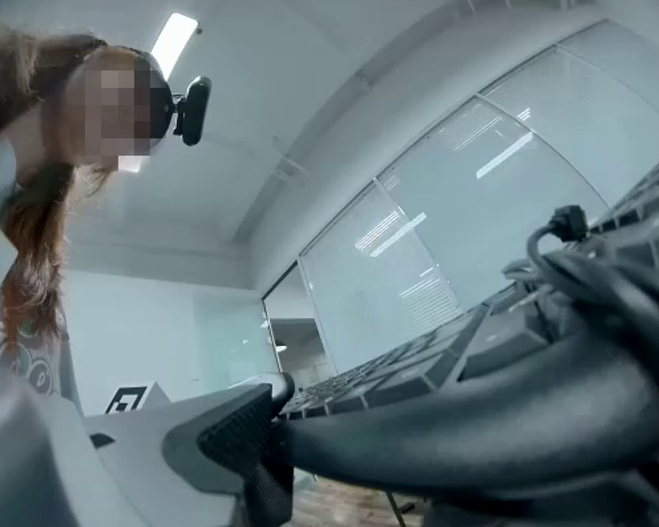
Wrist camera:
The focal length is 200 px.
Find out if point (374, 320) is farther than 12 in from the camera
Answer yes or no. Yes.
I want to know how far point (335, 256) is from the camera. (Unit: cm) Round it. Close to 79 cm.
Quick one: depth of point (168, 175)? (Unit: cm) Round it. Approximately 99 cm.
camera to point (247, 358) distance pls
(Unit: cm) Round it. Estimated at 105 cm.
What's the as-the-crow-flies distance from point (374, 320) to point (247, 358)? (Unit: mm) I get 835 mm.
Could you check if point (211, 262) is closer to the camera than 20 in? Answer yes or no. No.
